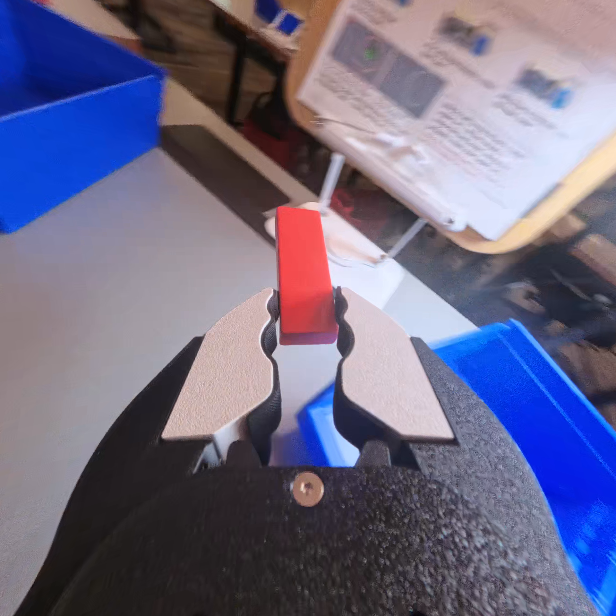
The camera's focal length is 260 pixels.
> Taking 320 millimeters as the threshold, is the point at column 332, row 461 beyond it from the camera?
no
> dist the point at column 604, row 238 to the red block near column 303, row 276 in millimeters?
2310 millimeters
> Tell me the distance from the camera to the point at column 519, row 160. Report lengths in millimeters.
255 millimeters
